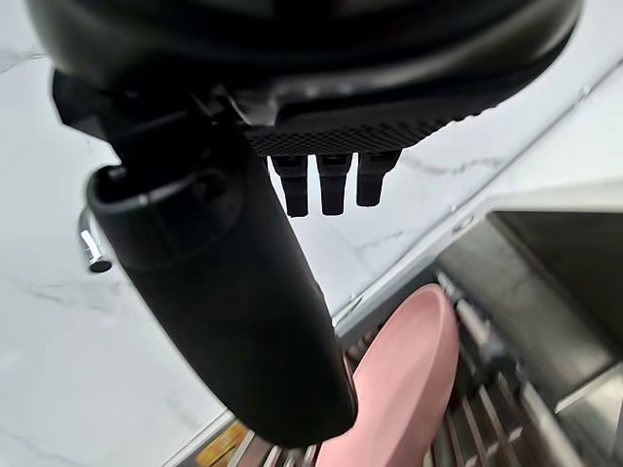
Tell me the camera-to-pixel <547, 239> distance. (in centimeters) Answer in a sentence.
From the viewpoint of this photo, pixel <547, 239> is 23.4 centimeters away.
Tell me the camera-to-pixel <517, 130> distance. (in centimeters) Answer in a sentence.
From the viewpoint of this photo, pixel <517, 130> is 41.4 centimeters away.
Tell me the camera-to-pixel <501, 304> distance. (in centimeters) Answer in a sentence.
From the viewpoint of this photo, pixel <501, 304> is 29.7 centimeters away.
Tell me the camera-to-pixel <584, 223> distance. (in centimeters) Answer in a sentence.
From the viewpoint of this photo, pixel <584, 223> is 18.1 centimeters away.
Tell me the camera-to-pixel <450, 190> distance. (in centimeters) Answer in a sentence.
From the viewpoint of this photo, pixel <450, 190> is 44.2 centimeters away.
